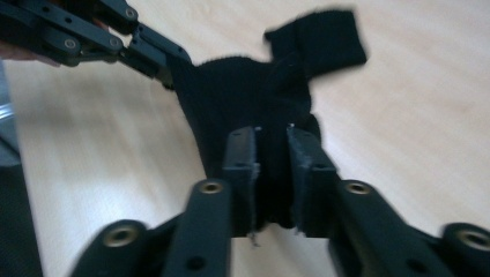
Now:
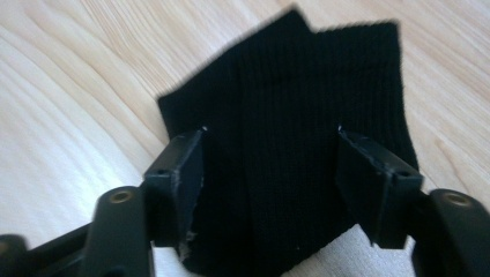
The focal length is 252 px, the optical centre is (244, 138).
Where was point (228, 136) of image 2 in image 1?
[291, 46]
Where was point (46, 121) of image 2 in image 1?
[217, 46]
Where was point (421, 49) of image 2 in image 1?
[373, 28]
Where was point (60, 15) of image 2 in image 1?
[217, 17]
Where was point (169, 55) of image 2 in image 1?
[263, 28]
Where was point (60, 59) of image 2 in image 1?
[219, 29]
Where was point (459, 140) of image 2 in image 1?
[390, 55]
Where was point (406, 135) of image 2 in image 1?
[362, 44]
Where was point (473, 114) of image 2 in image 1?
[397, 47]
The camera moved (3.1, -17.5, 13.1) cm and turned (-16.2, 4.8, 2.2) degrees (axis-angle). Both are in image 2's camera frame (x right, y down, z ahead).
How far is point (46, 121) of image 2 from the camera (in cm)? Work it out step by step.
Match in image 1: (217, 46)
Lens distortion: small
With the camera's turn undone = (217, 46) rotated by (16.2, -4.8, -2.2) degrees = (183, -47)
Shift in y = -47 - 121 = -168 px
Pixels from centre = -47 - 138 = -185 px
Depth = (focal length * move down - pixels from centre * move ahead) / shift = (252 * (-17.5) - (-185) * 13.1) / (-168) = (-4410 - (-2423.5)) / (-168) = -1986.5 / (-168) = 11.8 cm
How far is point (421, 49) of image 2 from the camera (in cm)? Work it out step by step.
Match in image 1: (373, 28)
Lens distortion: small
With the camera's turn undone = (373, 28) rotated by (16.2, -4.8, -2.2) degrees = (362, -70)
Shift in y = -70 - 49 = -119 px
Pixels from centre = -70 - 138 = -208 px
Depth = (focal length * move down - pixels from centre * move ahead) / shift = (252 * (-17.5) - (-208) * 13.1) / (-119) = (-4410 - (-2724.8)) / (-119) = -1685.2 / (-119) = 14.2 cm
